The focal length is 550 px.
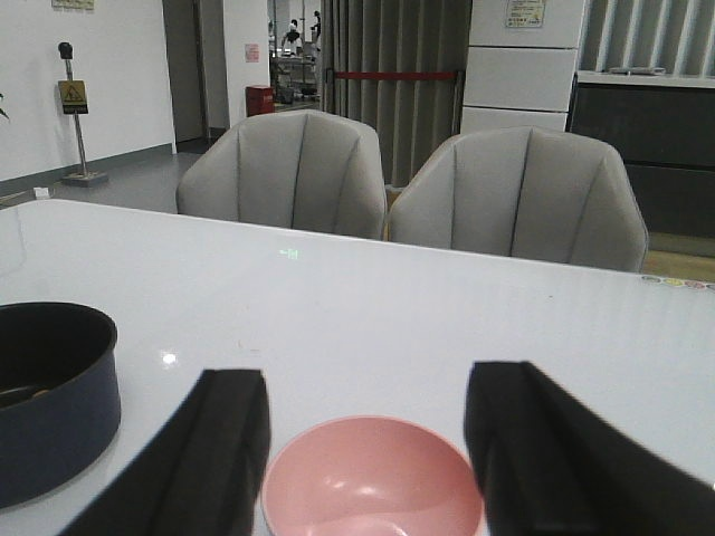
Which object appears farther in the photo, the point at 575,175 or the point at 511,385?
the point at 575,175

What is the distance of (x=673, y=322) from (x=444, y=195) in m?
0.550

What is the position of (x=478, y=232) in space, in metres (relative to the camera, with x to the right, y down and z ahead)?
(0.262, -0.047, 1.163)

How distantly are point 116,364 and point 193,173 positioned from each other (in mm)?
734

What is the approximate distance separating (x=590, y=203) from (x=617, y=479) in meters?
1.075

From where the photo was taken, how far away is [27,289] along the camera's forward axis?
2.398ft

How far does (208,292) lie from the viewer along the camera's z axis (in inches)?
28.98

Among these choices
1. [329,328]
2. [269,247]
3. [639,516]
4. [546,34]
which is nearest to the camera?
[639,516]

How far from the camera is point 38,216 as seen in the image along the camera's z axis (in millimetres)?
1017

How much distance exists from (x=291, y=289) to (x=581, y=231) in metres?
0.619

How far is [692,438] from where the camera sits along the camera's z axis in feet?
1.581

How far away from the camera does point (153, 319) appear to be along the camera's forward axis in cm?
65.9

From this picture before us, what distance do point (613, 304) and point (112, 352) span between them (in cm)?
60.6

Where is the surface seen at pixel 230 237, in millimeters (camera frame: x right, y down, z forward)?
(-211, -30, 936)

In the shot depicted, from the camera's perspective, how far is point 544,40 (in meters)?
2.890

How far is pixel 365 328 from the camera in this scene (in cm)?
65.1

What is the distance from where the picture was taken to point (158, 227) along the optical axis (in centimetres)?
97.6

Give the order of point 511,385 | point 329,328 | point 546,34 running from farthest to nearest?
point 546,34 > point 329,328 > point 511,385

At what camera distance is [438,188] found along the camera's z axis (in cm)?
114.3

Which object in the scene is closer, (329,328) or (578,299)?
(329,328)

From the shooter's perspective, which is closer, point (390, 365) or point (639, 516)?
point (639, 516)

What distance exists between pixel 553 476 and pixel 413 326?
58.1 cm

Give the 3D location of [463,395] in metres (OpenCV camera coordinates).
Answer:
(0.104, 0.135, 0.529)
